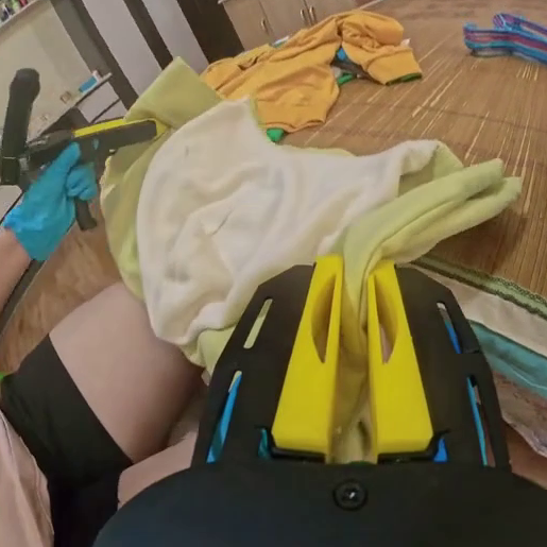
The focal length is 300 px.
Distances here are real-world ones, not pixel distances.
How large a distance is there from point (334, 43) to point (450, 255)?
632 mm

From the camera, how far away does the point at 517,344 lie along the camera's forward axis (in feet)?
0.590

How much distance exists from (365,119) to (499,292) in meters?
0.378

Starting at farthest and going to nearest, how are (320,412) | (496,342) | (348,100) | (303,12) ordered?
(303,12)
(348,100)
(496,342)
(320,412)

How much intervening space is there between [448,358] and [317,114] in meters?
0.546

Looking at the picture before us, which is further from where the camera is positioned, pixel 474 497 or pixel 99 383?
pixel 99 383

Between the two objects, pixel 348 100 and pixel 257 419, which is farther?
pixel 348 100

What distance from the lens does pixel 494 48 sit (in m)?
0.439

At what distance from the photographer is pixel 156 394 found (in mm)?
332

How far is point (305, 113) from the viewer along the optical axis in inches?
20.45

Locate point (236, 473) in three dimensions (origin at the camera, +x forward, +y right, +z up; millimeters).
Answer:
(52, -9, -39)

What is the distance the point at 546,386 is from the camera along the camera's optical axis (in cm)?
17.4

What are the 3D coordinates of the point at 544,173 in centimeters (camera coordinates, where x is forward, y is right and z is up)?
(24.5, 32.2, 12.3)

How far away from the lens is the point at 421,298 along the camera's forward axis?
0.284 feet

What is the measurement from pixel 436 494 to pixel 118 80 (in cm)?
355.0

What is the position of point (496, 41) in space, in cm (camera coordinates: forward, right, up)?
(42.5, 48.6, 55.3)

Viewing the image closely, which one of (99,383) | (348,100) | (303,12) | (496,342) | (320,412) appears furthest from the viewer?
(303,12)

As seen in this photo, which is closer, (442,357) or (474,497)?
(474,497)

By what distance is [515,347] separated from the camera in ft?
0.596

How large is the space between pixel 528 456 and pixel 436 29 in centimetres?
133.3

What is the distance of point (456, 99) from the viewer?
0.396 metres

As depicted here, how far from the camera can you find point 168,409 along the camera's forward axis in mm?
343

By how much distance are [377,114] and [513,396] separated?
49.0cm
